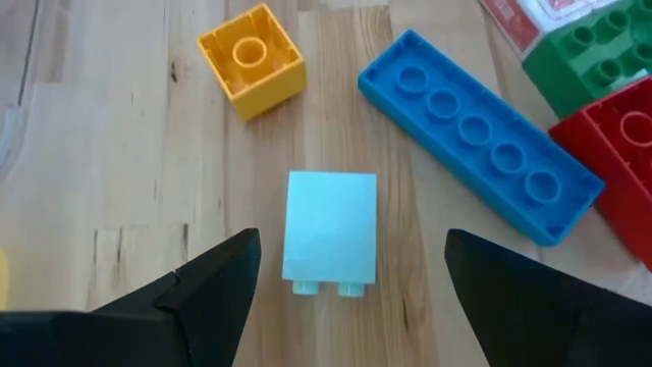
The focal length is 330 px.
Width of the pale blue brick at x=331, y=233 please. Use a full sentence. The pale blue brick at x=331, y=233 is roughly 1.3 inches across.
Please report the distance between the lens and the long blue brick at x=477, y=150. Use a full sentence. The camera sees the long blue brick at x=477, y=150 at a depth of 5.1 inches.
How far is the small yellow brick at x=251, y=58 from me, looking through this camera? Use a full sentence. The distance from the camera to the small yellow brick at x=251, y=58 is 5.2 inches.
